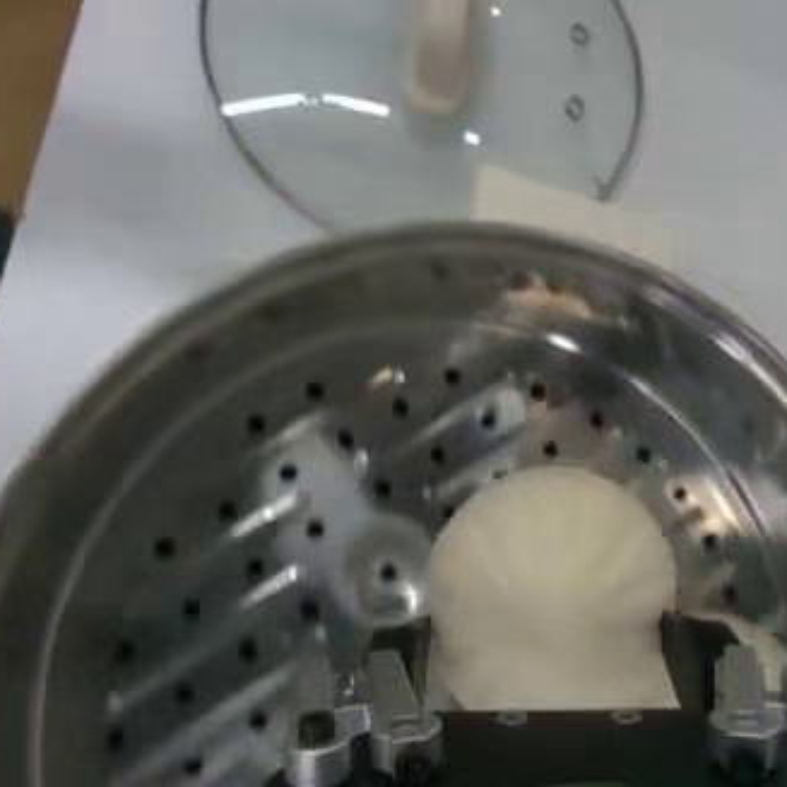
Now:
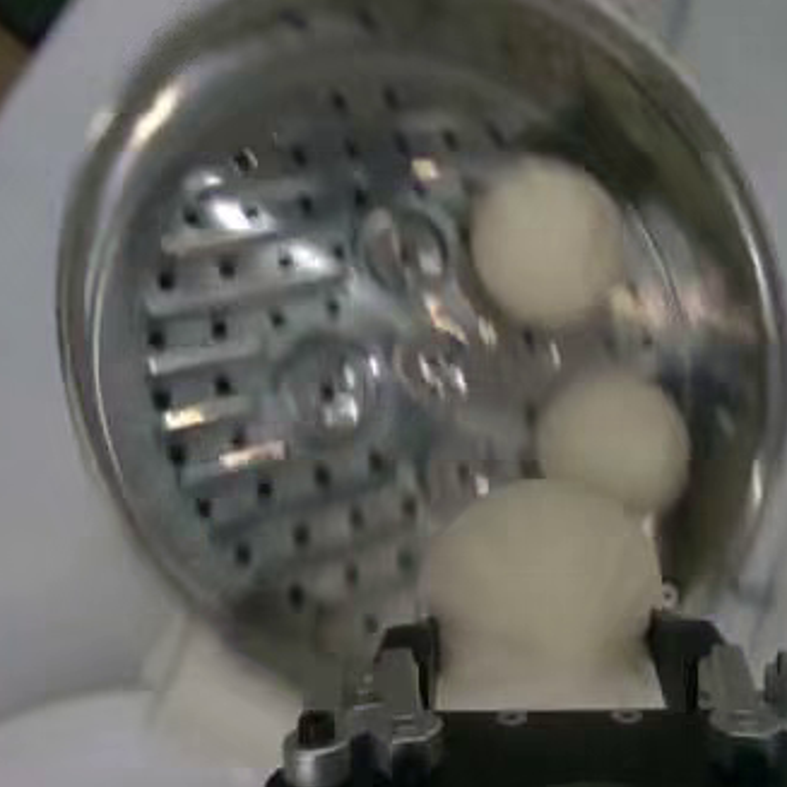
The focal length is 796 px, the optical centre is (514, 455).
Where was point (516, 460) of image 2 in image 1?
hidden
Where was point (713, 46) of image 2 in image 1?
[684, 95]
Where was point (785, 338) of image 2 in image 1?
out of view
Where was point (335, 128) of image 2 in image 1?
[261, 455]
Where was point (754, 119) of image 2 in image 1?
[757, 156]
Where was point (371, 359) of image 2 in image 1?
hidden
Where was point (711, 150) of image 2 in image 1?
[721, 334]
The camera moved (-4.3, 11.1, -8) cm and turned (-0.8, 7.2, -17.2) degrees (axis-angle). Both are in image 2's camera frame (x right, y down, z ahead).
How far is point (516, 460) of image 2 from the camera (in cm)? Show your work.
Match in image 1: hidden, so can't triangulate
Depth ≈ 38.0 cm
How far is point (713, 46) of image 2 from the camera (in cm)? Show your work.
Match in image 1: (684, 95)
Lens distortion: small
Corrected for the turn = (684, 95) rotated by (0.8, -7.2, 17.2) degrees = (681, 142)
Parallax in y = 142 − 46 = 96 px
Pixels from centre = 142 − 455 = -313 px
Depth = (focal length × move down − pixels from centre × move ahead) ÷ parallax = (796 × 11.1 − (-313) × (-8)) ÷ 96 = (8835.6 − 2504) ÷ 96 = 6331.6 ÷ 96 = 66.0 cm
